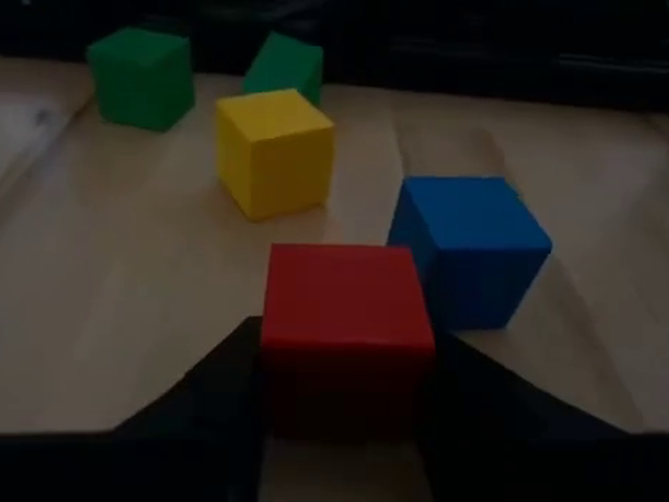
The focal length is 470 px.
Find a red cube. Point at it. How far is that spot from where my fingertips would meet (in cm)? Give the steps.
Where the fingertips would meet: at (343, 345), depth: about 11.0 cm
Red cube: at (348, 309), depth: about 8.5 cm
Forward = object depth - fingertip depth = 8.5 - 11.0 = -2.5 cm
Right of the fingertips: about -0.1 cm
Down from the fingertips: about -1.1 cm
Straight-line distance = sqrt(forward^2 + right^2 + down^2) = sqrt((-2.5)^2 + (-0.1)^2 + (-1.1)^2) = 2.7 cm
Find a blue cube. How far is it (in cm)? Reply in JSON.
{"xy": [470, 250], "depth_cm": 9.8}
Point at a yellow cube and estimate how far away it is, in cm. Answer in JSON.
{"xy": [276, 150], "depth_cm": 14.0}
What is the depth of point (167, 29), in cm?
23.9
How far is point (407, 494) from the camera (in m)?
0.091
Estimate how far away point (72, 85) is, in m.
0.218
